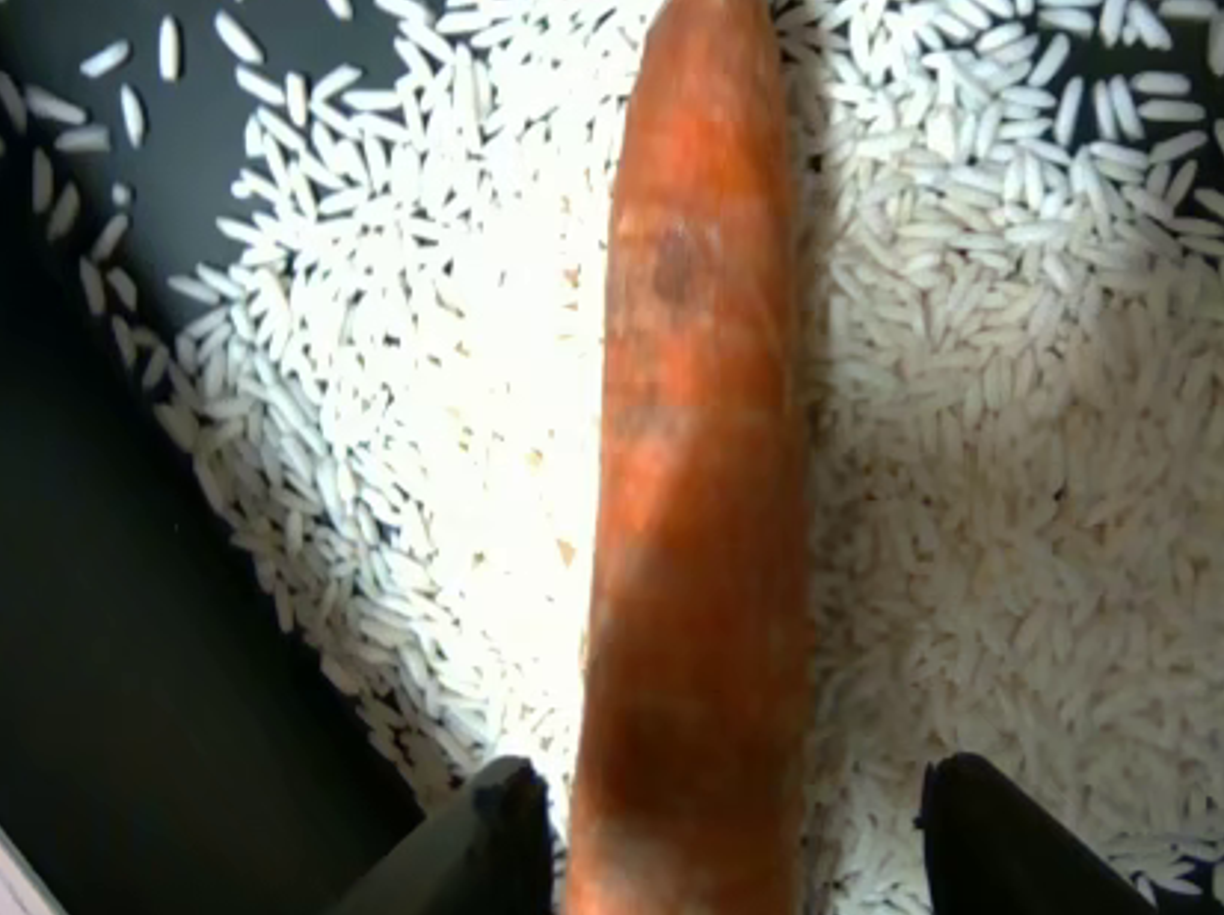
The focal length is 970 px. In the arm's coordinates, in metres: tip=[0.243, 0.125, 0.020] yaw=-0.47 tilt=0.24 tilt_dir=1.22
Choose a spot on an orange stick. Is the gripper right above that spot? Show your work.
Orange stick: at (692, 765)
Where the gripper would land: (718, 791)
Gap right in the image ~ -0.003 m
Gap up in the image ~ 0.003 m
Image right, in the arm's axes = (cos(yaw), sin(yaw)) = (cos(-0.47), sin(-0.47)) = (0.892, -0.453)
Image up, in the arm's axes = (-sin(yaw), cos(yaw)) = (0.453, 0.892)
Move = gap right * image right + gap up * image up = -0.003 * (0.892, -0.453) + 0.003 * (0.453, 0.892) = (-0.001, 0.004) m
Target = tip + move = (0.243, 0.125) + (-0.001, 0.004) = (0.242, 0.129) m
Distance to move = sqrt((-0.001)**2 + 0.004**2) = 0.004 m
Lined up (within 0.02 m)? 0.004 < 0.02, so yes
